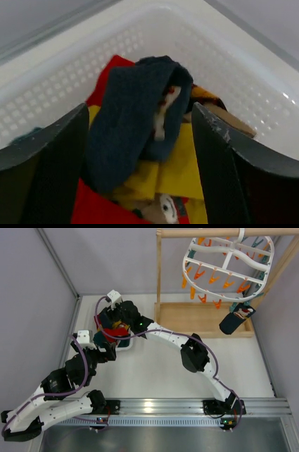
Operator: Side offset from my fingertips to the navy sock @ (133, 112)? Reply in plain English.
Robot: It's 0.009 m to the left.
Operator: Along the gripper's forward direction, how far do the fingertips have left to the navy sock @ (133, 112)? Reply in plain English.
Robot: About 0.060 m, forward only.
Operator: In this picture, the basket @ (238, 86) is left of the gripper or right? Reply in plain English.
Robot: Right for the basket @ (238, 86).
